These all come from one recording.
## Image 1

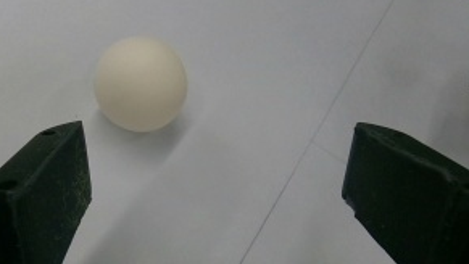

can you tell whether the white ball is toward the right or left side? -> left
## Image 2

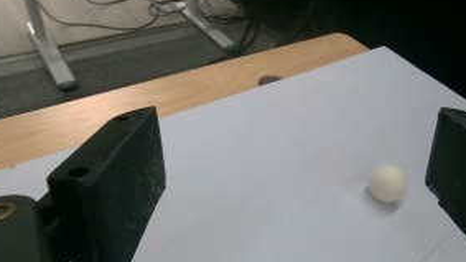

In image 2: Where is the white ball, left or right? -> right
